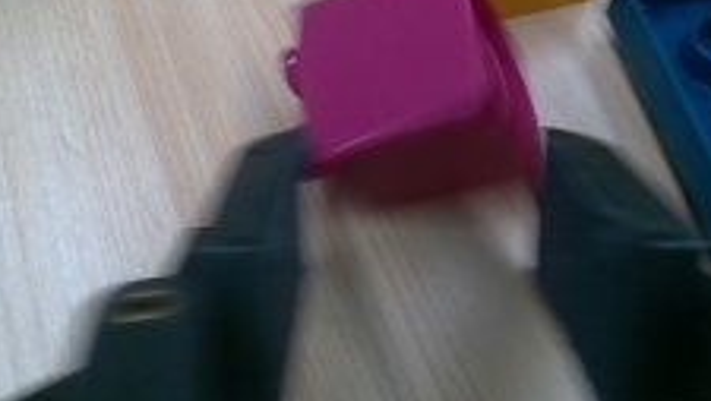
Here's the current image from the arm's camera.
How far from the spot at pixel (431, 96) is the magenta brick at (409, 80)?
0.4cm
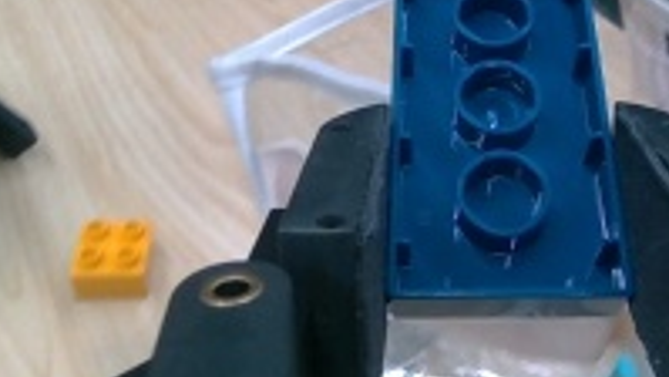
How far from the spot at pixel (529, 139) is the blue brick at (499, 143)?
0.6cm
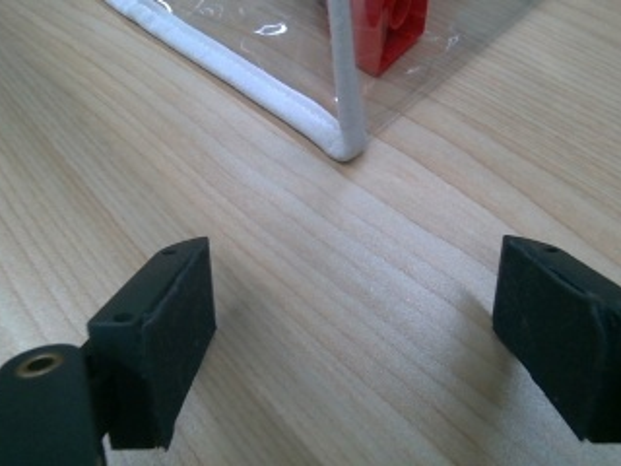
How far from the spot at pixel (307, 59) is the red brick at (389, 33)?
3.0cm
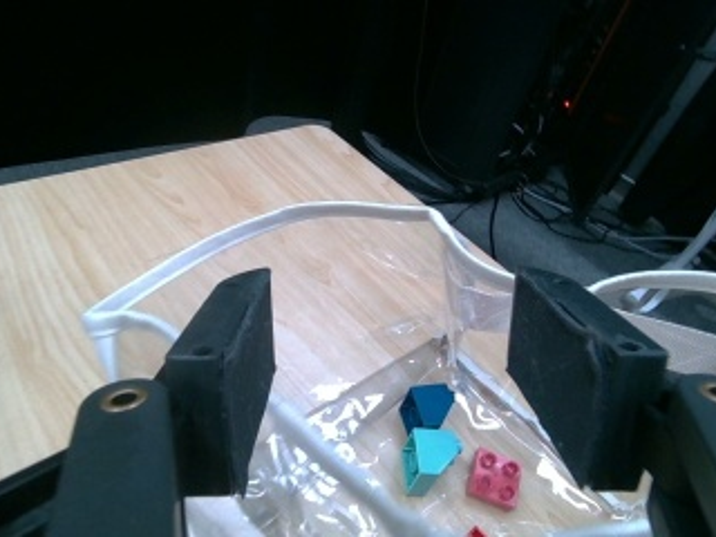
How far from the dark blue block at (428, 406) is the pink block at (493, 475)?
6.2cm
